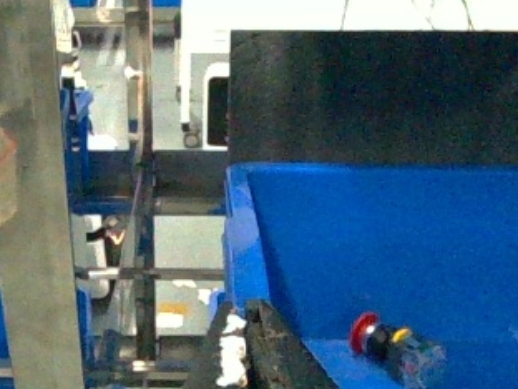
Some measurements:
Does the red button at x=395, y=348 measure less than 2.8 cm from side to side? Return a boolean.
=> false
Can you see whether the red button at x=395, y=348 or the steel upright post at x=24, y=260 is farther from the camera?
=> the red button
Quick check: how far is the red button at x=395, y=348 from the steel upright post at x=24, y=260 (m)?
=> 0.354 m
